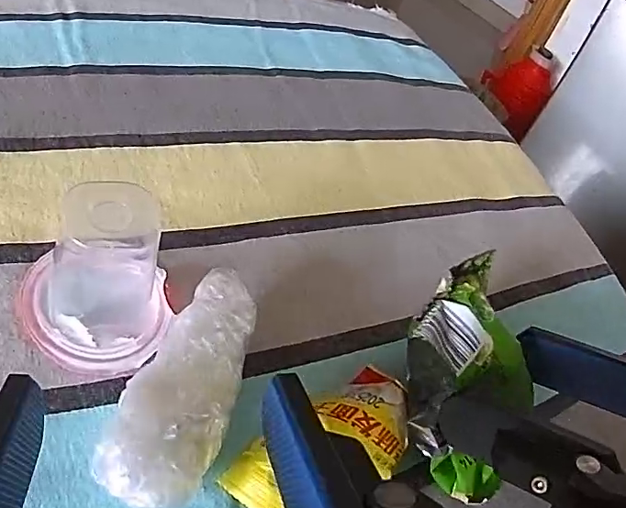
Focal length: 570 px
Q: distance between pixel [99, 122] and pixel [404, 41]?
[1] 7 cm [2] 13 cm [3] 25 cm [4] 48 cm
3

Q: distance between pixel [100, 248] and pixel [349, 324]?
[1] 10 cm [2] 4 cm [3] 6 cm [4] 15 cm
1

Q: distance between pixel [1, 40] and pixel [418, 170]?
[1] 39 cm [2] 21 cm
2

Camera-to-pixel [418, 170] range?
[1] 7 cm [2] 55 cm [3] 14 cm [4] 28 cm
4

Pixel [99, 122] is how far from the camera?
[1] 21 cm [2] 14 cm [3] 34 cm [4] 53 cm
1

